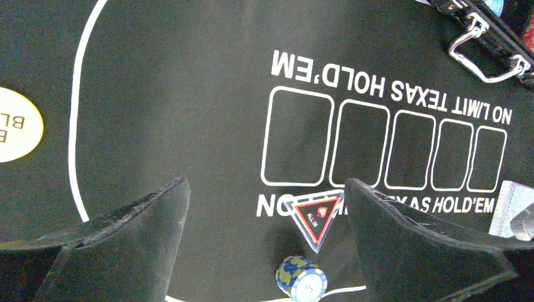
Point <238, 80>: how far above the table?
0.0 cm
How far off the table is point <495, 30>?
3.8 cm
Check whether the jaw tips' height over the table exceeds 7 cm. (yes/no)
yes
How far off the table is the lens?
23.6 cm
